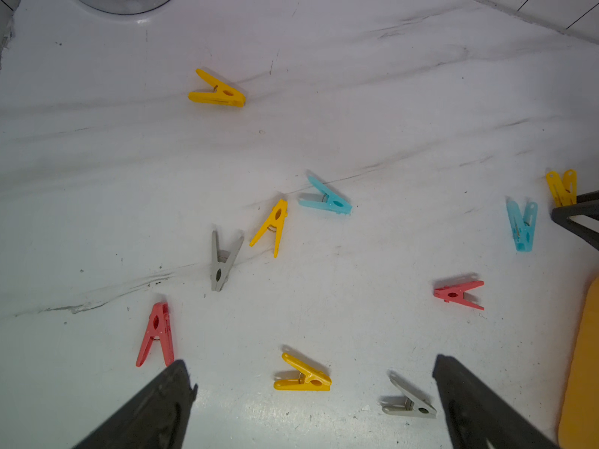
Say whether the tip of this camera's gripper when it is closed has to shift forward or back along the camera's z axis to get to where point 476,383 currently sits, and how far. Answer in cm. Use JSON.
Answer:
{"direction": "back", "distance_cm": 1.9}

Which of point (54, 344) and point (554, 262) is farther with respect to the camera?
point (554, 262)

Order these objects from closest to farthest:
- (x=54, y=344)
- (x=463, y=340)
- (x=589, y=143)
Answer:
(x=54, y=344)
(x=463, y=340)
(x=589, y=143)

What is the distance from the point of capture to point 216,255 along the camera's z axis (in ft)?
0.817

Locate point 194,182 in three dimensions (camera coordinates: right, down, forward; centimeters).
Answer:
(-10.8, -4.0, 26.3)

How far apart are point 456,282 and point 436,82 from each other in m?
0.222

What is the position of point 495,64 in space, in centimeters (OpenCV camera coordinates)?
(24.4, -18.6, 30.8)

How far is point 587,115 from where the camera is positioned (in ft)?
1.033

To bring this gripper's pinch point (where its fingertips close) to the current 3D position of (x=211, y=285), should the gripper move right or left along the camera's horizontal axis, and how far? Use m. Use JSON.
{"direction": "left", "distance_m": 0.087}

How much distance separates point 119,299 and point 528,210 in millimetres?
459

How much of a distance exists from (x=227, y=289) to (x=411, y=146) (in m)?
0.251

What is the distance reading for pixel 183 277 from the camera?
0.255 meters

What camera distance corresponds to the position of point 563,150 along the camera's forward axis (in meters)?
0.308

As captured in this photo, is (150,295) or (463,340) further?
(463,340)

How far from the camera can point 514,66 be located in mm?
310

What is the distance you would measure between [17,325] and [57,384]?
6.3cm

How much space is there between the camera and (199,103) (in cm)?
27.1

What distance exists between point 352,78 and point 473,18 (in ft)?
0.583

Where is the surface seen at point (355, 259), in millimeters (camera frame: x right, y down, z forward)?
(61, 36, 272)

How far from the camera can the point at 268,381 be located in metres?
0.254

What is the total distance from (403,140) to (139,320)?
13.05 inches

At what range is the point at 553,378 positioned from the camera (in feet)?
0.930

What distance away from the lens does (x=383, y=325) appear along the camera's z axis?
270mm

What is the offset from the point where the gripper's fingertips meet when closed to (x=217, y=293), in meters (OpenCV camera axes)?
(-0.085, 0.015, 0.162)

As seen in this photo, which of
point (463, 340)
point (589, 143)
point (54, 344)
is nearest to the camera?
point (54, 344)

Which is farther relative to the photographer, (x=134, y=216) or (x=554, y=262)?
(x=554, y=262)

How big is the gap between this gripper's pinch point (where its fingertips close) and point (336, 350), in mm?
187
